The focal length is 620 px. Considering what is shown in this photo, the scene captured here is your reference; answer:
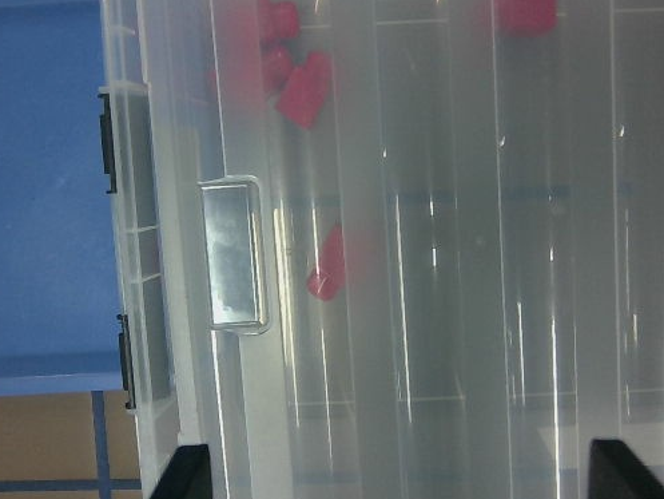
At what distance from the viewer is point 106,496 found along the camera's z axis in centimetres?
53.7

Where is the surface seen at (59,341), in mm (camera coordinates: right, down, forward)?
(-225, 76, 520)

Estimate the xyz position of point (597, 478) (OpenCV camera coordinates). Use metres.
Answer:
(0.060, 0.051, 0.139)

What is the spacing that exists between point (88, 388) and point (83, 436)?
2.09 inches

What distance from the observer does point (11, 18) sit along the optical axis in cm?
48.7

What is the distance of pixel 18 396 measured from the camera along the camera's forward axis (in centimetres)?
52.6

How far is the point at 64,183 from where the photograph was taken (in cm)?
50.3

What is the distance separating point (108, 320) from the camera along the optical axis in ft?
1.693

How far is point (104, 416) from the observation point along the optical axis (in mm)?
528

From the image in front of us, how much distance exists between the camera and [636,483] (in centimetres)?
12.3

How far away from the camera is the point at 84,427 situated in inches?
20.86

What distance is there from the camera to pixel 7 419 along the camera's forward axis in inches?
20.93

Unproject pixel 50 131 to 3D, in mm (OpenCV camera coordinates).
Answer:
(-225, -94, 498)
